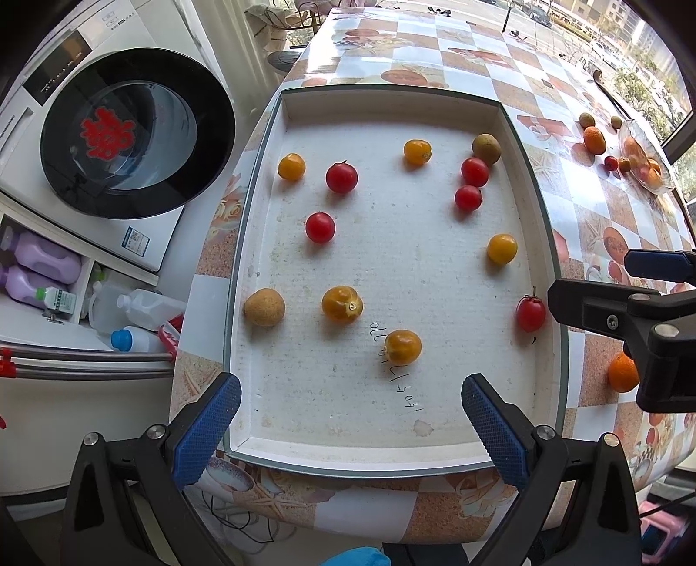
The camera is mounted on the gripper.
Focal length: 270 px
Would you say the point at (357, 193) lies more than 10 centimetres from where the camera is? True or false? true
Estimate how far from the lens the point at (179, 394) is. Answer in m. about 0.169 metres
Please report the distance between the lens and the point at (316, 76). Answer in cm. about 23.7 centimetres
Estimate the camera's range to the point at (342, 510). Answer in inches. about 5.6 inches
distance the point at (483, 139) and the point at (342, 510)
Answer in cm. about 30.1 centimetres
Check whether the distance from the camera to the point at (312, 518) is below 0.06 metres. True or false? false
